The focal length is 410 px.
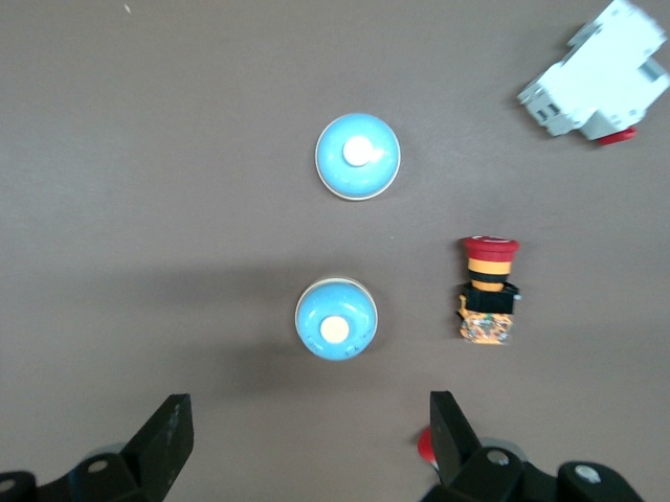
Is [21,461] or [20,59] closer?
[20,59]

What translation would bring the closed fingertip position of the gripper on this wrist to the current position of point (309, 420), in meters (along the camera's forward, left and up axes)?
(0.168, 0.012, -0.079)

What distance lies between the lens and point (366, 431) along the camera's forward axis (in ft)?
1.085

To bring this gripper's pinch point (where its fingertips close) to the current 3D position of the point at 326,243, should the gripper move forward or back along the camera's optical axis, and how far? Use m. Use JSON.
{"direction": "forward", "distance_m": 0.154}

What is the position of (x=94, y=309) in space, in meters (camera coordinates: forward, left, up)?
(0.329, 0.198, -0.046)

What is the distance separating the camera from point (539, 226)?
311 millimetres

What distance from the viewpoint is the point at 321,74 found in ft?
1.005

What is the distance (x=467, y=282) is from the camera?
31.6 centimetres

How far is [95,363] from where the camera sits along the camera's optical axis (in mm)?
333

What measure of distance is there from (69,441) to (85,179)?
0.728 ft

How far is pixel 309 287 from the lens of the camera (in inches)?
12.51

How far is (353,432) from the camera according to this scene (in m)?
0.331

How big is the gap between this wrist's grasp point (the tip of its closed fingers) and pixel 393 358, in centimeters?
17.2

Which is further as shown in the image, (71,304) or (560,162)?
(71,304)

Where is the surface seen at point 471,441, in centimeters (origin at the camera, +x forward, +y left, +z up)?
(11.5, -3.8, -5.4)

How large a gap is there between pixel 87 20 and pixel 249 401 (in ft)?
1.063

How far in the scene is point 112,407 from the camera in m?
0.336

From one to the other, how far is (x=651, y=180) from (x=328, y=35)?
26.9cm

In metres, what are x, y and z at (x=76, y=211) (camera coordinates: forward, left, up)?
(0.322, 0.209, 0.033)

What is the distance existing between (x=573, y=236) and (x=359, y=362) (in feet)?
0.633

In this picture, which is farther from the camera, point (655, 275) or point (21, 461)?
point (21, 461)

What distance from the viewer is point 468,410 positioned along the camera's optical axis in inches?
12.84

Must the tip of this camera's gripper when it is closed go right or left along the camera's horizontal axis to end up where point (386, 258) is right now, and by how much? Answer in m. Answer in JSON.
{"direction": "right", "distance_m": 0.049}

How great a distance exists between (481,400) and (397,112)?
9.33 inches

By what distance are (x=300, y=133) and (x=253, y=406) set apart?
22.3cm
